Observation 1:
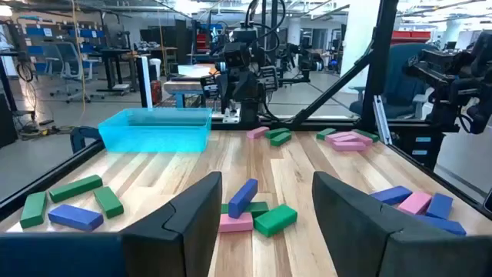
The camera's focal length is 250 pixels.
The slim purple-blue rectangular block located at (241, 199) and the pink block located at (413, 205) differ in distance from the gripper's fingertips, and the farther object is the pink block.
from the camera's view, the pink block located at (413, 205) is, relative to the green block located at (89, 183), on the right.
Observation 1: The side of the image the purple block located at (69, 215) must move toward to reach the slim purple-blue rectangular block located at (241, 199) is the right.
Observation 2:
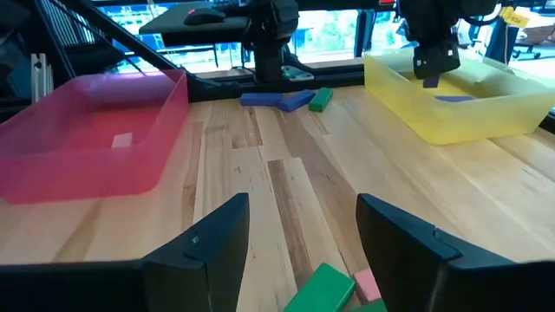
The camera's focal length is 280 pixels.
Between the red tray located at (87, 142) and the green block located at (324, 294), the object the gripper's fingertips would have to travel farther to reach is the red tray.
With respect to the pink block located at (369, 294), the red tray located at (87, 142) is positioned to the left in the frame.
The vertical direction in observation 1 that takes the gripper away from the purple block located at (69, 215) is up.
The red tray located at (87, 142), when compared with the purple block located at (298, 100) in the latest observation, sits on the left.
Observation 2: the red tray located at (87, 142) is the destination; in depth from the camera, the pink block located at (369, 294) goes farther
